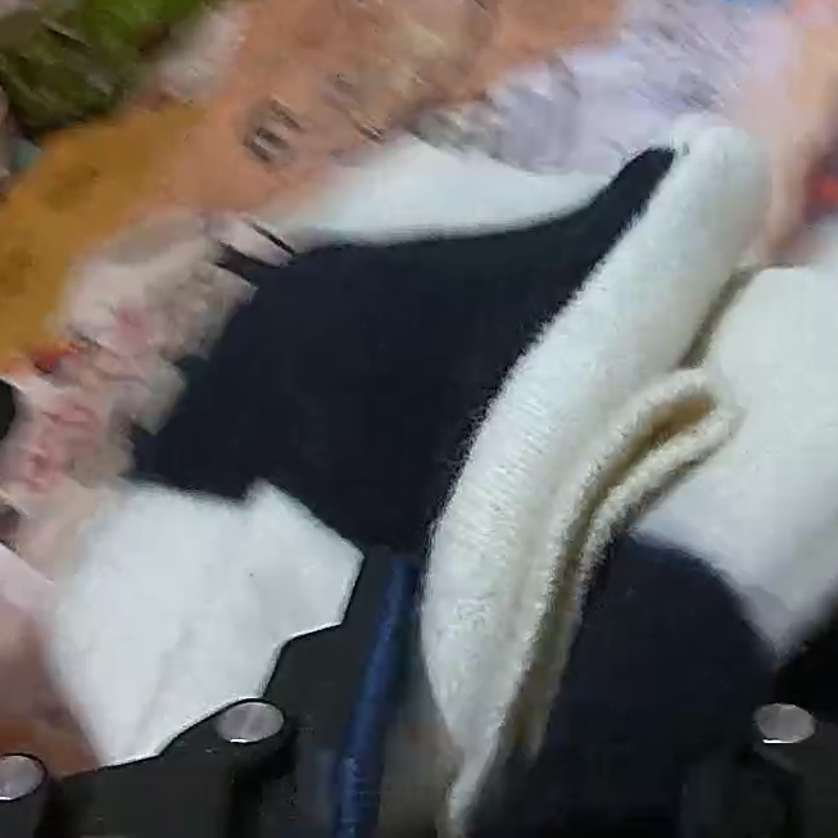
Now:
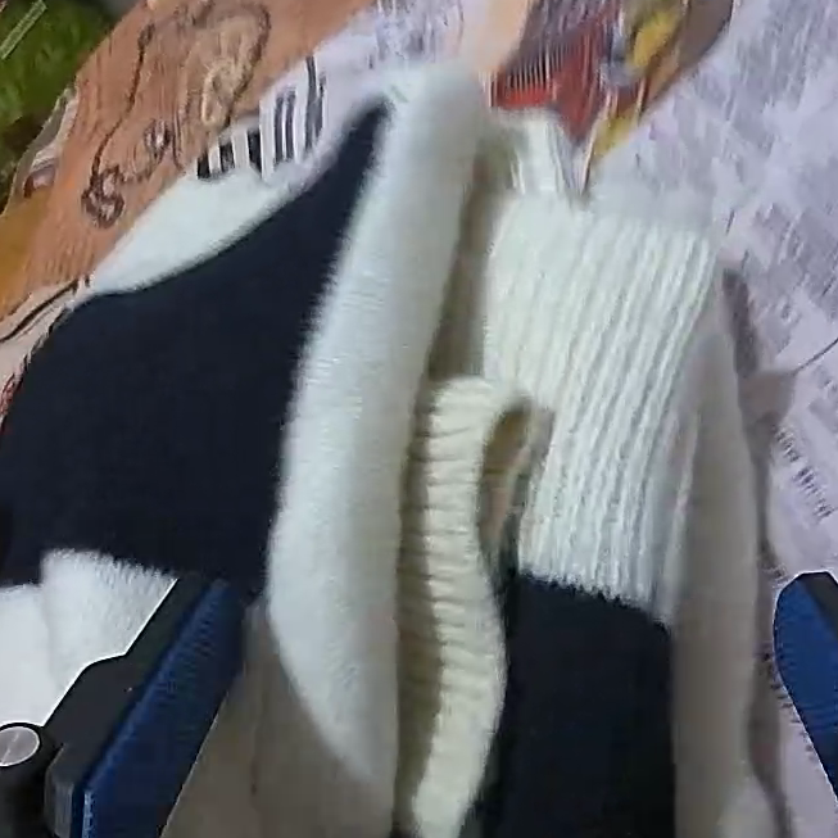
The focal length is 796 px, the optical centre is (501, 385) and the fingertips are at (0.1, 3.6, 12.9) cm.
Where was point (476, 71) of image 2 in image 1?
[766, 139]
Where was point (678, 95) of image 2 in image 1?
out of view
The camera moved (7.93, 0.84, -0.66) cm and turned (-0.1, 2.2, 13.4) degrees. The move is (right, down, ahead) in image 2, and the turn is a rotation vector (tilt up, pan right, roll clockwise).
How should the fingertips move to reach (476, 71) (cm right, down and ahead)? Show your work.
Same point in image 1: (766, 139)
Lens distortion: too large to triangulate
Estimated depth: about 28.6 cm
Right of the camera: about -1.0 cm
Down from the camera: about -11.9 cm
From the fingertips = (right, down, depth) - fingertips = (-1.0, -11.9, 28.6) - (0.1, 3.6, 12.9) = (-1.1, -15.5, 15.7) cm
Would the fingertips close on that exact spot? no
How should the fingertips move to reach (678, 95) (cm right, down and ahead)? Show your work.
Same point in image 1: out of view, so can't triangulate
Estimated depth: about 21.4 cm
Right of the camera: about 5.1 cm
Down from the camera: about -8.3 cm
From the fingertips = (right, down, depth) - fingertips = (5.1, -8.3, 21.4) - (0.1, 3.6, 12.9) = (5.0, -11.9, 8.5) cm
Would the fingertips close on that exact spot? no
